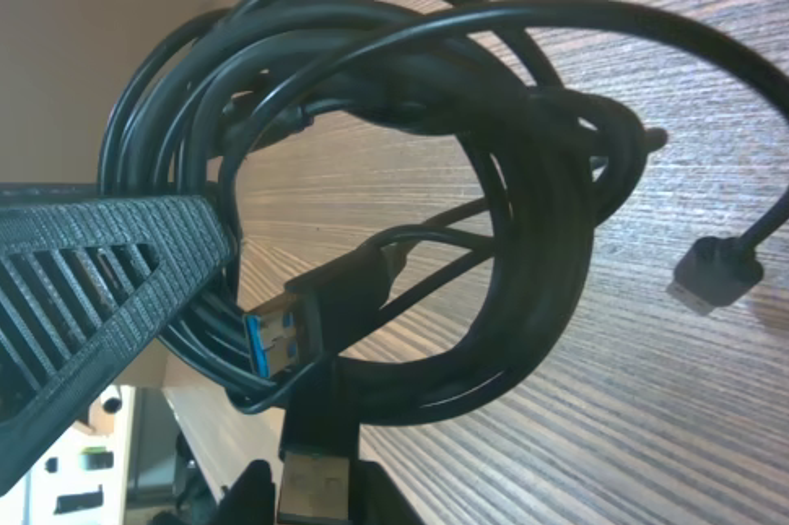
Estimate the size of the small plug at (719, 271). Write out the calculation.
Real span ≈ 2.3 cm
Opposite edges: (690, 308), (739, 247)
Apparent span = √((739 − 690)² + (308 − 247)²) = 78 px
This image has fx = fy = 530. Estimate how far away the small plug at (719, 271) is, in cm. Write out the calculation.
Distance from the camera = focal length × real span ÷ apparent span = 530 × 2.3 ÷ 78 = 15.6 cm
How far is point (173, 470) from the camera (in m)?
2.193
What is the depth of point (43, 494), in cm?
199.9
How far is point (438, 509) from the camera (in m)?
0.258
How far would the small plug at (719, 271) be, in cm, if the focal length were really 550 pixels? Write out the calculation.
Distance from the camera = focal length × real span ÷ apparent span = 550 × 2.3 ÷ 78 = 16.2 cm
